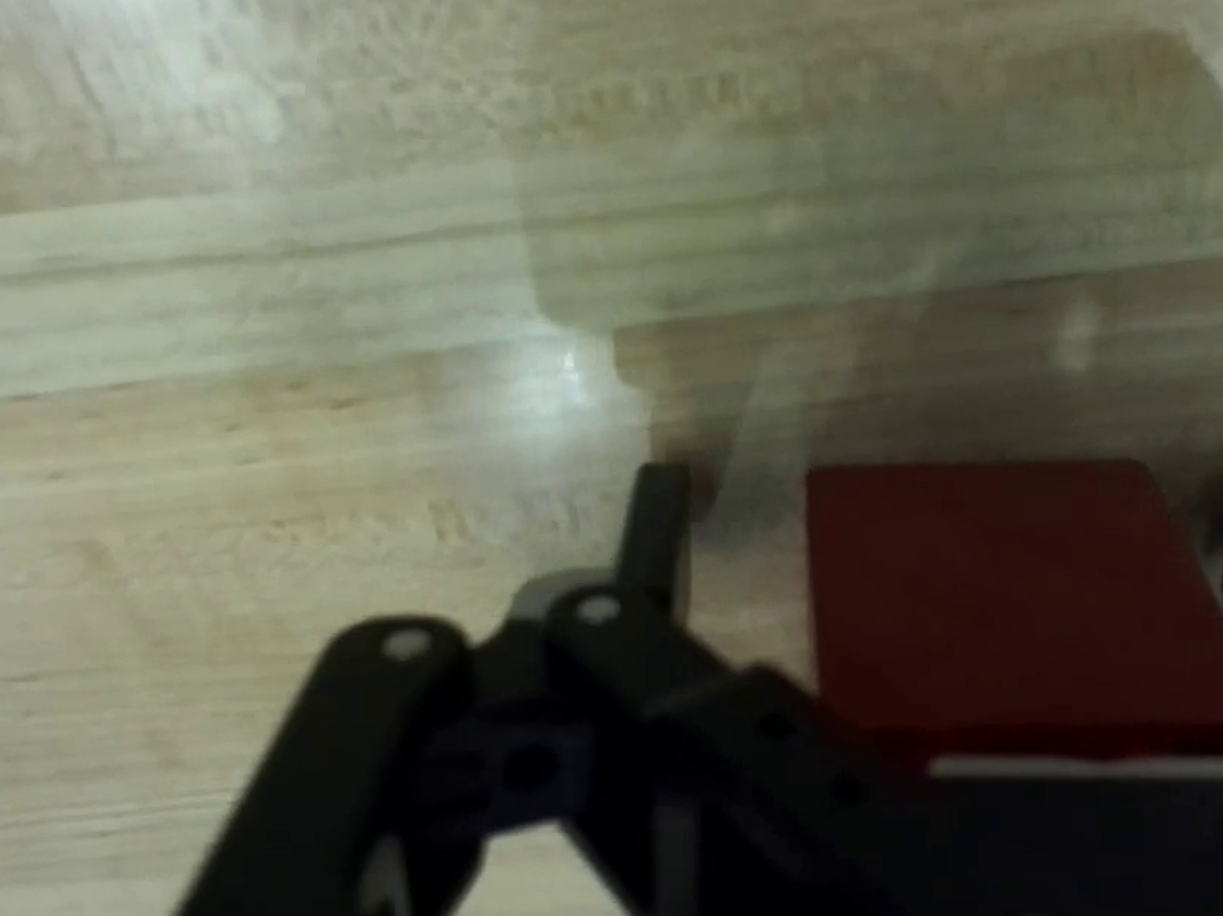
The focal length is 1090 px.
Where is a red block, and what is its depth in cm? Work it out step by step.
Location: (1022, 583)
Edges: (810, 615), (1222, 606)
Apparent span = √((1222 − 810)² + (615 − 606)²) = 412 px
Real span ≈ 5.0 cm
Distance = focal length × real span / apparent span = 1090 × 5.0 / 412 = 13.2 cm
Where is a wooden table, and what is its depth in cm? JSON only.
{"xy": [188, 494], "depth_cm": 16.2}
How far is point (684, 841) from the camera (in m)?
0.097
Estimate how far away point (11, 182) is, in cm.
13.7
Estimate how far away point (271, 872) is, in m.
0.080
